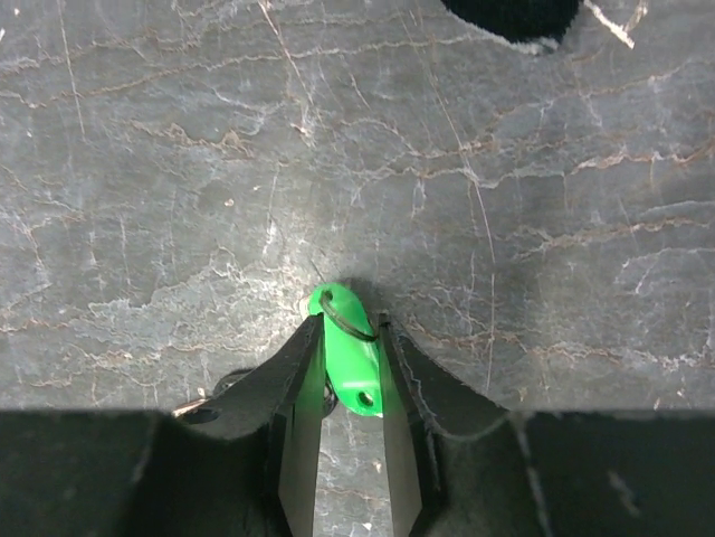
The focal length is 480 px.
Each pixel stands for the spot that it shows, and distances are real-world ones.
The distance from pixel (437, 115) to pixel (117, 198) is 12.6 cm.
The estimated depth of pixel (654, 357) from the camera is 14.7 cm.
The distance from the camera to pixel (495, 66) is 14.9 cm.
Pixel (95, 73) lies at roughly 18.4 cm from the camera.
